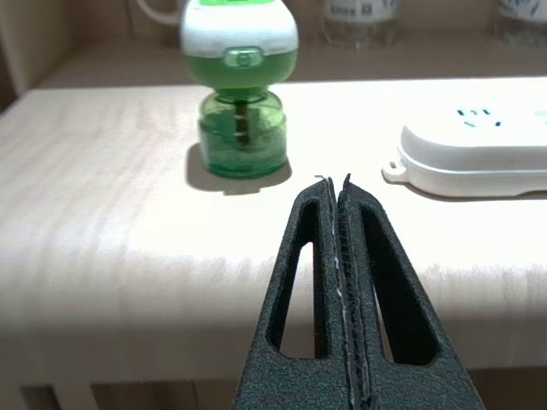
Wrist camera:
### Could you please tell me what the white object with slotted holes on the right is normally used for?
Plugging in electrical devices

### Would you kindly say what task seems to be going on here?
Possibly reaching for an object on the table

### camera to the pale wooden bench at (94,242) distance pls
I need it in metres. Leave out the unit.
0.237

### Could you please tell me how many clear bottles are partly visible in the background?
Two

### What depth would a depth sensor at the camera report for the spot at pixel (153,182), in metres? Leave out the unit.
0.272

